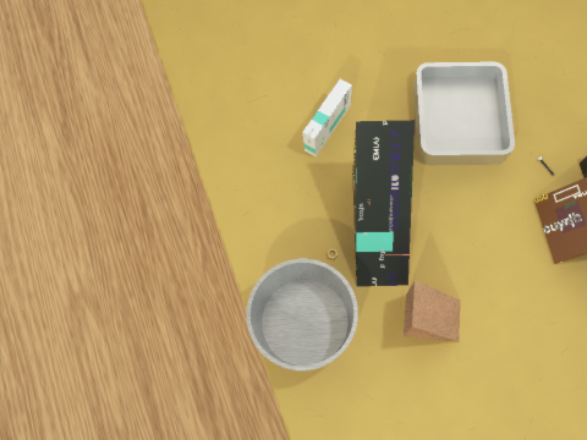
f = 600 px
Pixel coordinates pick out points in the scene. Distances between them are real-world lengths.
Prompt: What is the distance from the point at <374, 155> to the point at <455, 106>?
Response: 0.166m

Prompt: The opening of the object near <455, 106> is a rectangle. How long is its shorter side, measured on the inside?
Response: 0.088m

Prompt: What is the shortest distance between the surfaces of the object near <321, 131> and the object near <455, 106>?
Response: 0.072m

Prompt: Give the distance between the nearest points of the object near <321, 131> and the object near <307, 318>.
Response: 0.130m

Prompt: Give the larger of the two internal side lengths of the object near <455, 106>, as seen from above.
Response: 0.101m

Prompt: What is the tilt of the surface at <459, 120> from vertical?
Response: 90°

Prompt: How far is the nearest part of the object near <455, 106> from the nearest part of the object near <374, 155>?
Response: 0.024m

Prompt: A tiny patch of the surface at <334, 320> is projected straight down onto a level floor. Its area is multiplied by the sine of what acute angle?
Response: 90°

